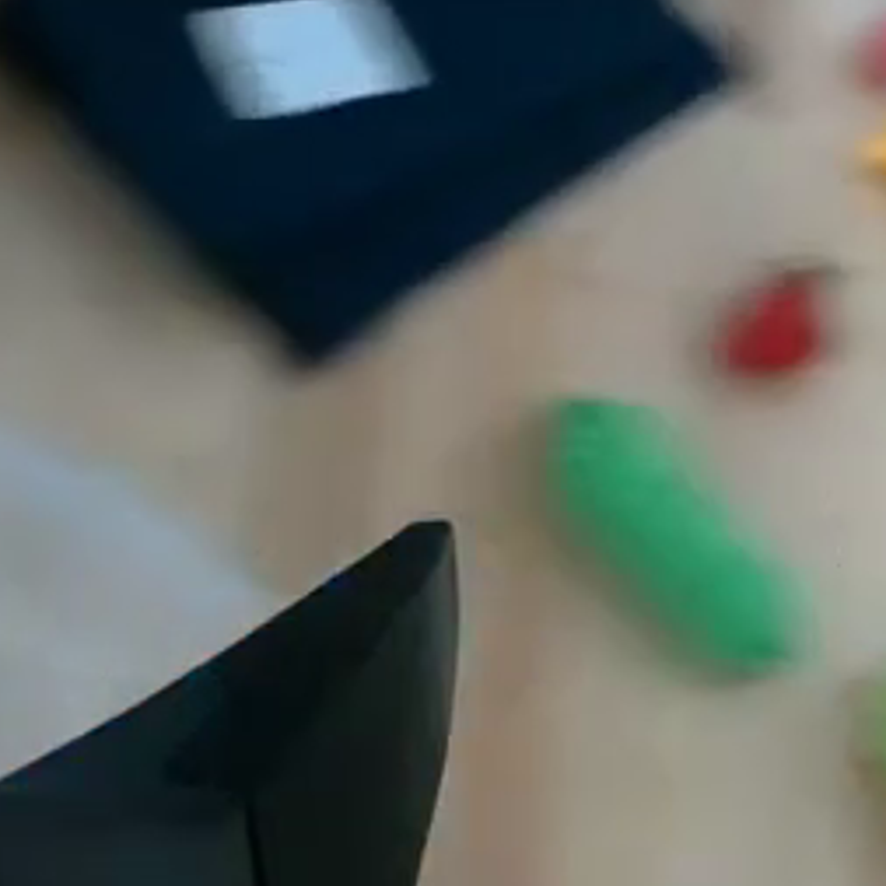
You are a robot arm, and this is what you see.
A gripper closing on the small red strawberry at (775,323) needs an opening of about 0.03 meters.
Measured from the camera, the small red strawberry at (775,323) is 0.34 meters away.
